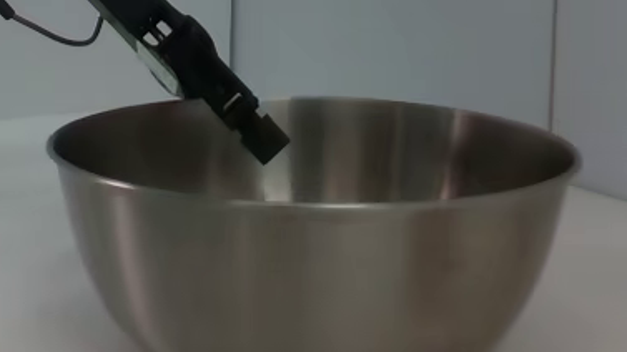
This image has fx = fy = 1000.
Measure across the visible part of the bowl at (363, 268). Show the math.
Physical size ≈ 17.7 cm
Opposite edges: (78, 249), (548, 249)
Size in the image = 548 − 78 = 470 px
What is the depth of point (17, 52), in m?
0.907
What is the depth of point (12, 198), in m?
0.672
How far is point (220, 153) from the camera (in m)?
0.518
